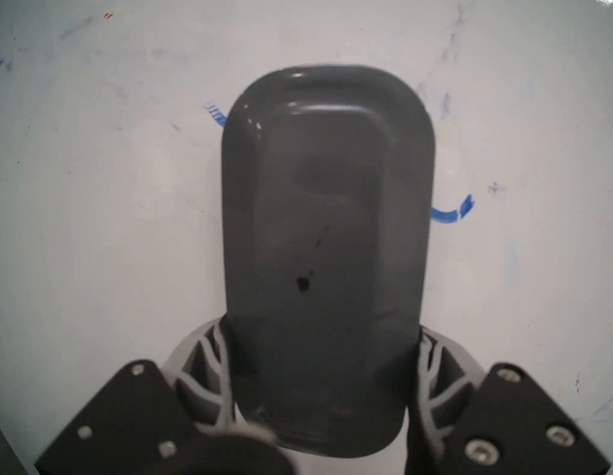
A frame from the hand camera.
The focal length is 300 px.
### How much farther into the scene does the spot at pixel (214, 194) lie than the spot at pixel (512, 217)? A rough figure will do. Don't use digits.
Two centimetres

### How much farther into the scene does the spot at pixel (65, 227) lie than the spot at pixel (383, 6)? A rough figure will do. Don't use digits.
Five centimetres

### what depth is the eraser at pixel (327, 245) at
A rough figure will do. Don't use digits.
Eight centimetres

